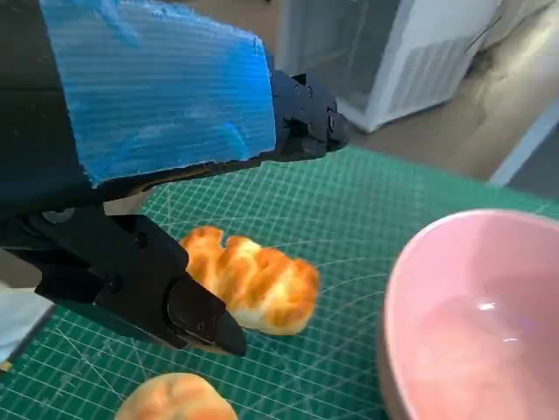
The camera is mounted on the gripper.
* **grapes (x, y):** No grapes visible.
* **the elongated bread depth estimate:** 10 inches.
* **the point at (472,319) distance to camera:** 10 inches.
